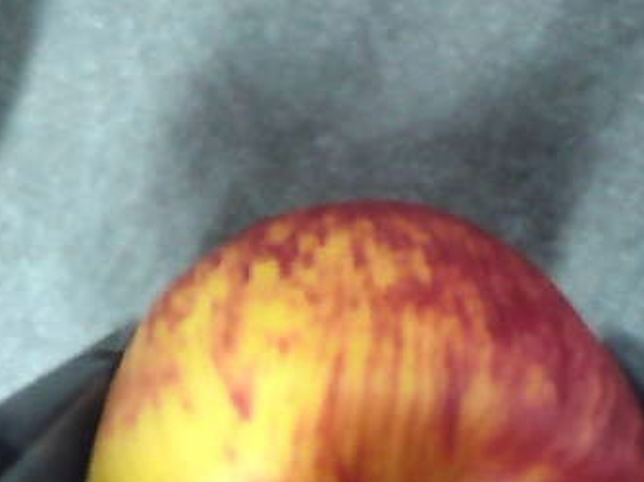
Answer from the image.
1. which one closer to camera, the spot at (241,37) or the spot at (207,452)?
spot at (207,452)
2. Along the camera's viewing axis, how much farther is the spot at (569,182) than the spot at (18,400)? Report lengths in cm.
3.5
3. Compute the depth of the spot at (257,444) in camera coordinates. Report lengths in cm.
8.4
4. What's the range from the camera to the spot at (33,149)? Report lengths in cm.
14.4
5. What's the camera's distance to the spot at (562,249)? Report lengths in cm.
14.5
